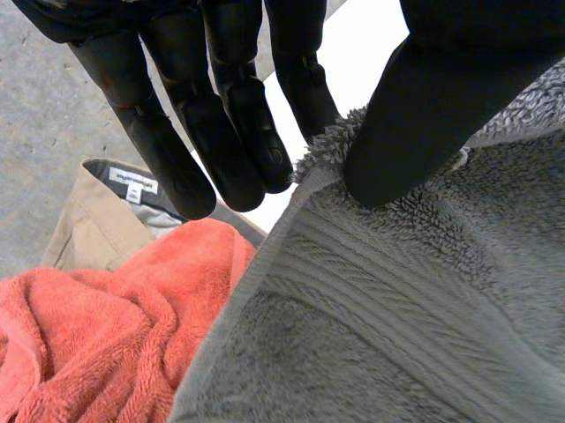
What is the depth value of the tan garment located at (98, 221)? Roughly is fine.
~38 centimetres

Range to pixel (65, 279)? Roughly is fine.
~30 centimetres

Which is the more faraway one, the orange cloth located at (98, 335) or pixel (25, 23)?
pixel (25, 23)

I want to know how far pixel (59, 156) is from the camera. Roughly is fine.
~51 centimetres

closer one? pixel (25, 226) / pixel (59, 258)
pixel (59, 258)

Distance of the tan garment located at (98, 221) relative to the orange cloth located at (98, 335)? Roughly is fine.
~17 centimetres

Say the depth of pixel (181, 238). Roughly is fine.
~35 centimetres

